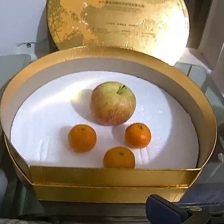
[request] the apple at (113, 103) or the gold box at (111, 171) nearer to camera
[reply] The gold box is nearer the lens.
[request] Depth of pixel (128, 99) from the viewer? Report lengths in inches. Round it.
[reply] Looks like 15 inches.
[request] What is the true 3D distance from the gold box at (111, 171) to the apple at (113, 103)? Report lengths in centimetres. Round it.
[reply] Estimated: 13 centimetres.
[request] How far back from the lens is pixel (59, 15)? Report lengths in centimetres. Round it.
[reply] Close to 52 centimetres.
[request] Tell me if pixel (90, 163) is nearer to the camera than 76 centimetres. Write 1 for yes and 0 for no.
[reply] 1
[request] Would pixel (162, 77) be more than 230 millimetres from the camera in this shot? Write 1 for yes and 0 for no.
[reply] 1
